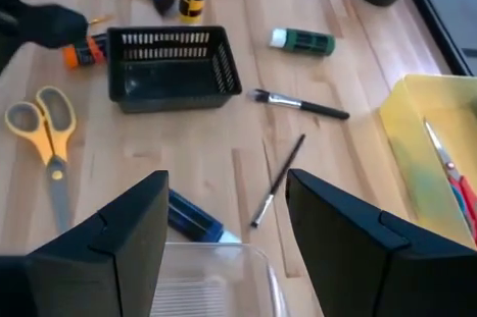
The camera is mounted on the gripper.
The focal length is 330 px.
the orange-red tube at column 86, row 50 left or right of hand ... left
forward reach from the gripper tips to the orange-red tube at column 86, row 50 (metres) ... 0.335
